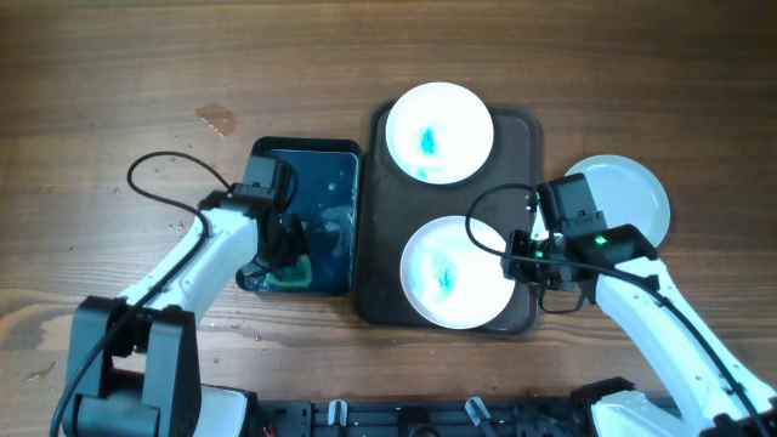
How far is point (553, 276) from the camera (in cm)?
70.6
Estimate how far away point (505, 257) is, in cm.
83.3
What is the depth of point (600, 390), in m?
0.700
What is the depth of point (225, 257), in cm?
55.4
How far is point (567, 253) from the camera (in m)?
0.595
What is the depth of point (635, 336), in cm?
53.6
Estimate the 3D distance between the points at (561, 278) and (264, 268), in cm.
40.9
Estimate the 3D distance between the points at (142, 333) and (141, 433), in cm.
8.0
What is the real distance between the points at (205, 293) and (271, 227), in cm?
15.2
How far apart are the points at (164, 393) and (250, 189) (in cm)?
31.4
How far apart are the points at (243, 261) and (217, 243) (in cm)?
5.5
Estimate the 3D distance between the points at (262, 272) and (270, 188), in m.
0.158
